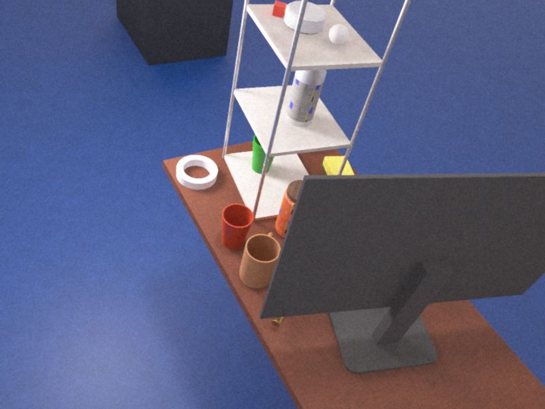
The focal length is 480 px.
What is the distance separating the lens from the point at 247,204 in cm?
125.5

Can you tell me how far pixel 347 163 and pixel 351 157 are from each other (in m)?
1.174

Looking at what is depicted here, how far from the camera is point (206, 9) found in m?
2.710

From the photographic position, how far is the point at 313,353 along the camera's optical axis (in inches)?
39.92

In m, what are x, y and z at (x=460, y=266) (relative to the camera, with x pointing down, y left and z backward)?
(0.118, -0.357, -0.913)

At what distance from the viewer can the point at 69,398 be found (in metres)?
1.493

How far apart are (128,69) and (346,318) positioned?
2.164 metres

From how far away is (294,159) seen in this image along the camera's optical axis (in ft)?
4.632

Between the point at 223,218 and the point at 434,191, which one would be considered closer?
the point at 434,191

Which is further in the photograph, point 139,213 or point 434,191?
point 139,213

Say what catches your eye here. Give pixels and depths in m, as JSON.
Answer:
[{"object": "monitor", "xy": [405, 255], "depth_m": 0.841}, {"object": "mug", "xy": [261, 251], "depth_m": 1.120}, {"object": "ball", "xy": [338, 34], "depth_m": 0.974}]

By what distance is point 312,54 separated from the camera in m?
0.958

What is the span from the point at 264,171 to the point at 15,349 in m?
1.085

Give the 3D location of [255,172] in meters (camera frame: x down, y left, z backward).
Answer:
(-0.088, 0.048, -1.341)

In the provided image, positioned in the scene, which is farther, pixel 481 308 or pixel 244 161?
pixel 481 308

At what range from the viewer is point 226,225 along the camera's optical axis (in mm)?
1092

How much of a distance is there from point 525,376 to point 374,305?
418 millimetres

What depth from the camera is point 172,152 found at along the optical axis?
91.64 inches
